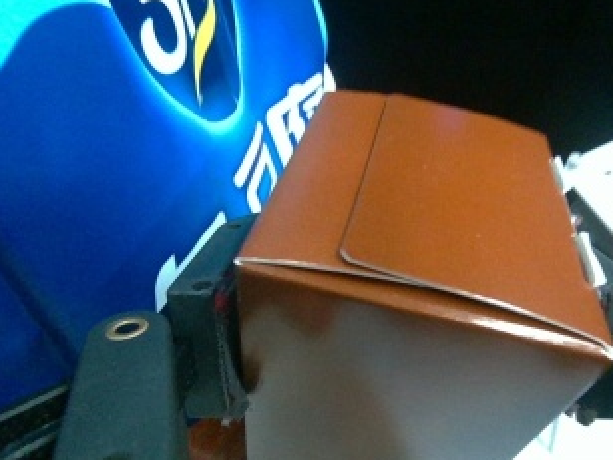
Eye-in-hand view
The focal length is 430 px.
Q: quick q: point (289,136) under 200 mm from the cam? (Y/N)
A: Y
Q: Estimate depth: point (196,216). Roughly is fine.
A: 94 mm
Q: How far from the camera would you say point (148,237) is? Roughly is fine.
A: 84 mm
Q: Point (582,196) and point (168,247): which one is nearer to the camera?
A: Point (168,247)
